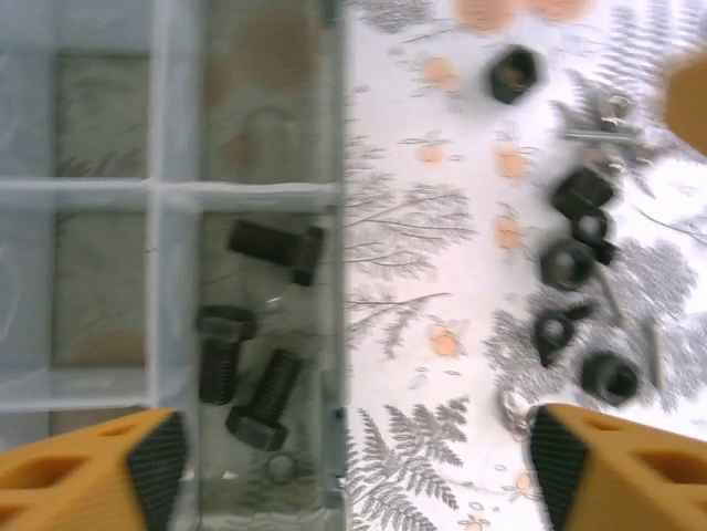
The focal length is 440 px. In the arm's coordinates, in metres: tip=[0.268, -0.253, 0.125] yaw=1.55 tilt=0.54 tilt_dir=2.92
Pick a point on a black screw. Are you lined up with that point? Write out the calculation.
Black screw: pixel (254, 425)
Where the gripper would land: (336, 375)
Gap right in the picture ~ -0.033 m
Gap up in the picture ~ -0.023 m
Picture right, in the arm's axes = (cos(yaw), sin(yaw)) = (cos(1.55), sin(1.55)) = (0.021, 1.000)
Picture up, in the arm's axes = (-sin(yaw), cos(yaw)) = (-1.000, 0.021)
Move = gap right * picture right + gap up * picture up = -0.033 * (0.021, 1.000) + (-0.023) * (-1.000, 0.021) = (0.022, -0.033) m
Target = tip + move = (0.268, -0.253) + (0.022, -0.033) = (0.290, -0.286) m
Length of the move = sqrt(0.022**2 + (-0.033)**2) = 0.040 m
Lined up (within 0.02 m)? 0.040 >= 0.02, so no
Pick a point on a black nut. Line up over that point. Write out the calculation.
Black nut: pixel (514, 72)
Where the gripper would land: (336, 375)
Gap right in the picture ~ 0.091 m
Gap up in the picture ~ 0.137 m
Picture right, in the arm's axes = (cos(yaw), sin(yaw)) = (cos(1.55), sin(1.55)) = (0.021, 1.000)
Picture up, in the arm's axes = (-sin(yaw), cos(yaw)) = (-1.000, 0.021)
Move = gap right * picture right + gap up * picture up = 0.091 * (0.021, 1.000) + 0.137 * (-1.000, 0.021) = (-0.135, 0.094) m
Target = tip + move = (0.268, -0.253) + (-0.135, 0.094) = (0.133, -0.159) m
Length of the move = sqrt((-0.135)**2 + 0.094**2) = 0.165 m
Already lined up (within 0.02 m)? 0.165 >= 0.02, so no
